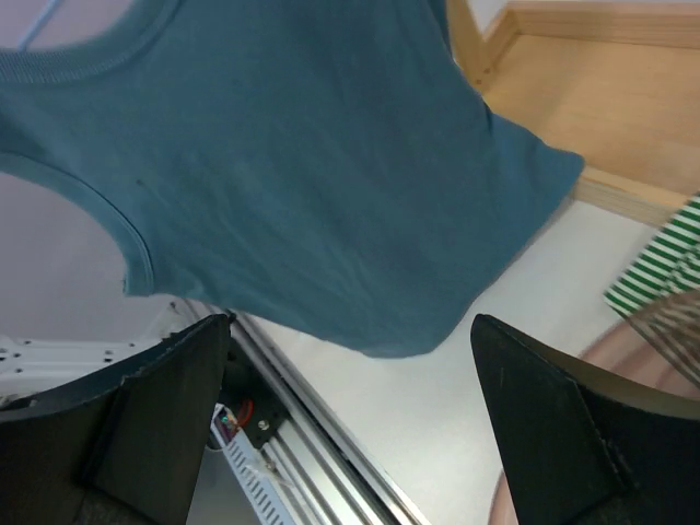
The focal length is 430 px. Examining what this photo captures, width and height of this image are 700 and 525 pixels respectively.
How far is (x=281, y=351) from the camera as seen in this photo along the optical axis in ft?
2.144

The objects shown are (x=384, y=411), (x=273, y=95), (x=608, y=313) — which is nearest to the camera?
(x=273, y=95)

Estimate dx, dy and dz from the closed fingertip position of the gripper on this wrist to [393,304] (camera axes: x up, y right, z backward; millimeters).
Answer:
(-19, 41, -287)

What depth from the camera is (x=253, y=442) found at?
0.599 m

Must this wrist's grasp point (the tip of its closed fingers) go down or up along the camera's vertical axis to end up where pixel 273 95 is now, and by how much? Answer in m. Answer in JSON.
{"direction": "up", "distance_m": 0.132}

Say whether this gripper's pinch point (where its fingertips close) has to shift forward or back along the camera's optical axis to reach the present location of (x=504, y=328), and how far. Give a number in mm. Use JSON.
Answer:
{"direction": "back", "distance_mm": 26}

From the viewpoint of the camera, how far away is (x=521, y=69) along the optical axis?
625 mm

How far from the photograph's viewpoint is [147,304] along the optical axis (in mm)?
842

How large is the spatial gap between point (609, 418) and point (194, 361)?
0.098 meters

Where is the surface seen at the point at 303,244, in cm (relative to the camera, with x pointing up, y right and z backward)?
(1.8, -4.1, -34.5)

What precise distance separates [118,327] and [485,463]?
0.711 meters

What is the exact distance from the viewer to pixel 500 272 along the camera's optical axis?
0.504m

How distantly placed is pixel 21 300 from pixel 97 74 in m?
0.633

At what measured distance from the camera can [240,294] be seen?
342mm

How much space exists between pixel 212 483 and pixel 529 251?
0.545 meters

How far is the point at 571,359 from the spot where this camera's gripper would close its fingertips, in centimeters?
7.2

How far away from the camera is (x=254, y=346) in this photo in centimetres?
69.2

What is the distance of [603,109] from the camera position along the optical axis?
52.5cm

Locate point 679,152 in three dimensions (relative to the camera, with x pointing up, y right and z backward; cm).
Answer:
(12.3, 34.9, -45.5)

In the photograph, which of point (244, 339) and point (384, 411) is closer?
point (384, 411)

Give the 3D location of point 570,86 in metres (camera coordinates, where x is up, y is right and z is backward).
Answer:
(0.241, 0.288, -0.566)

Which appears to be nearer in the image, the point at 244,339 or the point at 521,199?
the point at 521,199

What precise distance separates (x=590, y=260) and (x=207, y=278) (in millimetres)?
394

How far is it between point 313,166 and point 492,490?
355 mm

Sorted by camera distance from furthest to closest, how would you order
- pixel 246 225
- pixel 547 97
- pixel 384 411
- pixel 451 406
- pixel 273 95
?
pixel 547 97
pixel 384 411
pixel 451 406
pixel 246 225
pixel 273 95

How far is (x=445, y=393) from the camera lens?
19.22 inches
